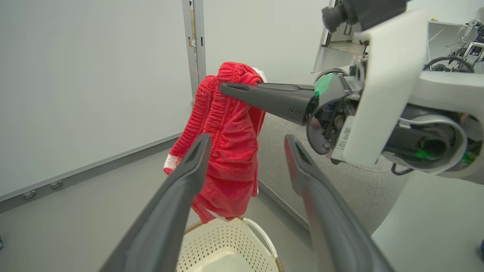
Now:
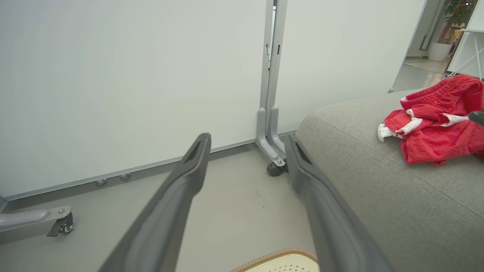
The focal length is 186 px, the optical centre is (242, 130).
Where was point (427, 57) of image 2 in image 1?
[351, 41]
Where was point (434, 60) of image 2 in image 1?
[357, 43]
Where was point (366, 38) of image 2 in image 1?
[284, 28]
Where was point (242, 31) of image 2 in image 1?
[160, 25]
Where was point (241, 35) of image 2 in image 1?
[160, 29]
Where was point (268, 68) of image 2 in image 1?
[195, 60]
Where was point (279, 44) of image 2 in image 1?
[201, 36]
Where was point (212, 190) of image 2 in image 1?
[153, 183]
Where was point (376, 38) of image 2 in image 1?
[292, 27]
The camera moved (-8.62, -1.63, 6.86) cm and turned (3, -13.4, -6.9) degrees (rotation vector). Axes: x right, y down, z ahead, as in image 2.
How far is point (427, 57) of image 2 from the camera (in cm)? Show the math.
In image 1: (351, 41)
Lens distortion: too large to triangulate
Estimated depth ≈ 382.0 cm
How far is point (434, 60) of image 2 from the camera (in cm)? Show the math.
In image 1: (357, 43)
Lens distortion: too large to triangulate
Estimated depth ≈ 364.2 cm
